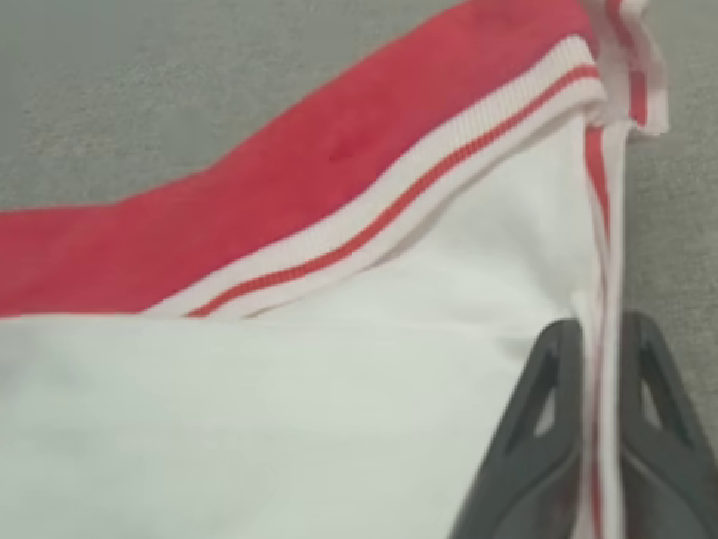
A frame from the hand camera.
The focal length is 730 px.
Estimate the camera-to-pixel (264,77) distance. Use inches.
9.6 in or so.

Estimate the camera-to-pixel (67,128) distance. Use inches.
9.9 in or so.

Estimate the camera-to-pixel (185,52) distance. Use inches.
10.7 in or so.

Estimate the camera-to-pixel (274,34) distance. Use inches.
10.5 in or so.

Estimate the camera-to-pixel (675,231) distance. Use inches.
5.8 in or so.

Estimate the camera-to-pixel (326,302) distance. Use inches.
5.9 in or so.

